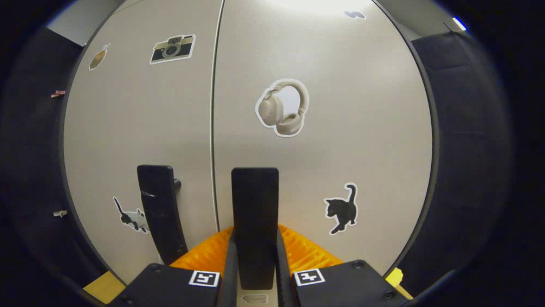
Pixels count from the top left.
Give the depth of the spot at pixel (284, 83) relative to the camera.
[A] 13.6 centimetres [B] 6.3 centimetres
A
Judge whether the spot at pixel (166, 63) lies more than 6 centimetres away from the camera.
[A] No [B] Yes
B
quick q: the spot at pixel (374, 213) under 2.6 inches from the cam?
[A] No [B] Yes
A
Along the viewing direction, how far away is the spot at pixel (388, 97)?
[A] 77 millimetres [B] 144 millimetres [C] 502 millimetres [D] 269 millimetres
B
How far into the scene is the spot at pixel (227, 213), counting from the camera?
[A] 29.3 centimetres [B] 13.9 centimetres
B
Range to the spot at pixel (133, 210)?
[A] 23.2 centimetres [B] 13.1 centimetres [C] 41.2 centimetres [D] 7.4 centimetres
B
